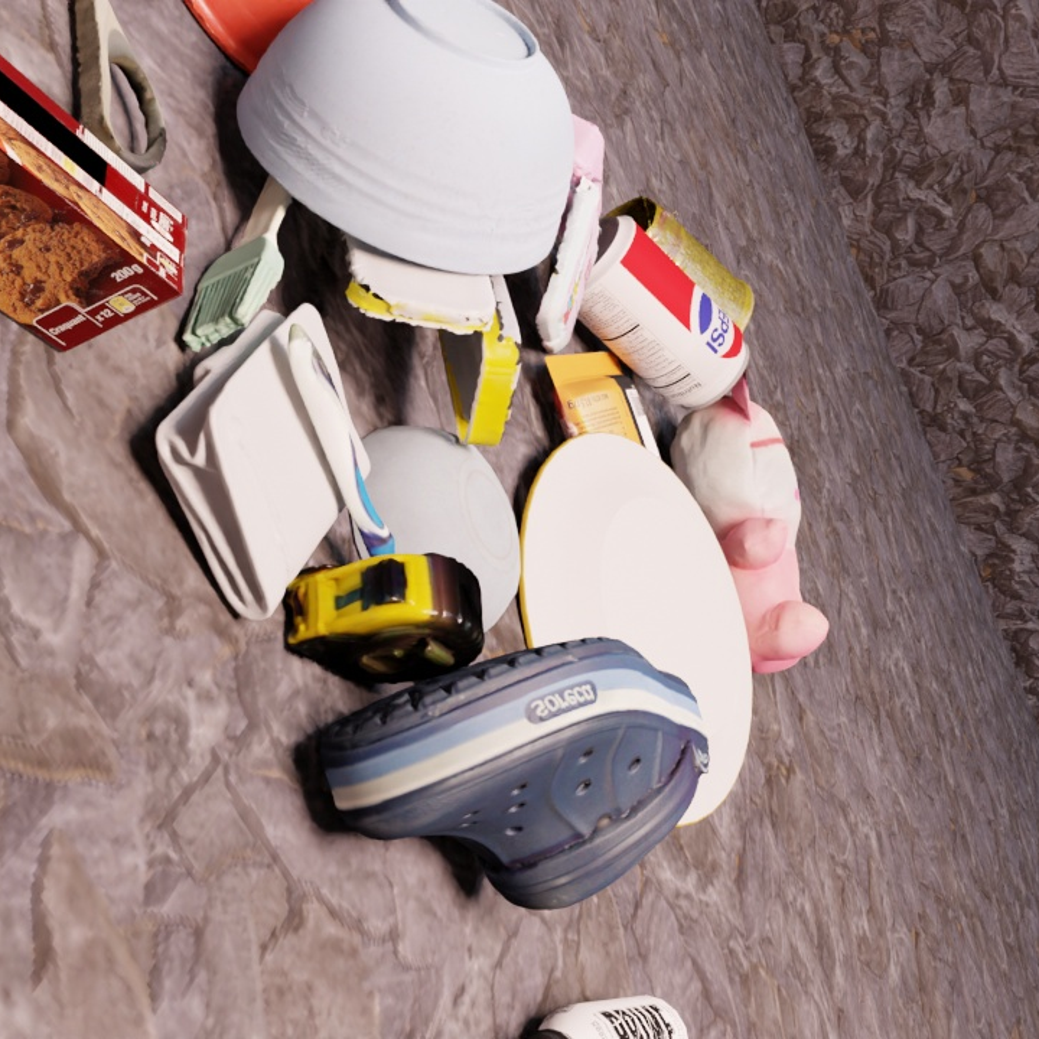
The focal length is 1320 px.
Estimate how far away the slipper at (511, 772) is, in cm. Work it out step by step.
Edge pixels: (316, 752), (710, 752)
Actual size across the line of sight ≈ 16.2 cm
Size in pixels = 710 - 316 = 394 px
Depth = focal length × actual size / size in pixels = 1320 × 16.2 / 394 = 54.3 cm
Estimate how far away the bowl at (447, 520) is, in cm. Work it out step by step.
Edge pixels: (401, 425), (491, 629)
Actual size across the line of sight ≈ 10.0 cm
Size in pixels = √((491 - 401)² + (629 - 425)²) = 223 px
Depth = focal length × actual size / size in pixels = 1320 × 10.0 / 223 = 59.2 cm
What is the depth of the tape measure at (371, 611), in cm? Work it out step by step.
Edge pixels: (283, 627), (483, 615)
Actual size across the line of sight ≈ 7.6 cm
Size in pixels = √((483 - 283)² + (627 - 615)²) = 200 px
Depth = focal length × actual size / size in pixels = 1320 × 7.6 / 200 = 50.2 cm
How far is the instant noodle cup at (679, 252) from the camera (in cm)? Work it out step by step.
Edge pixels: (624, 202), (752, 314)
Actual size across the line of sight ≈ 12.4 cm
Size in pixels = √((752 - 624)² + (314 - 202)²) = 170 px
Depth = focal length × actual size / size in pixels = 1320 × 12.4 / 170 = 96.3 cm
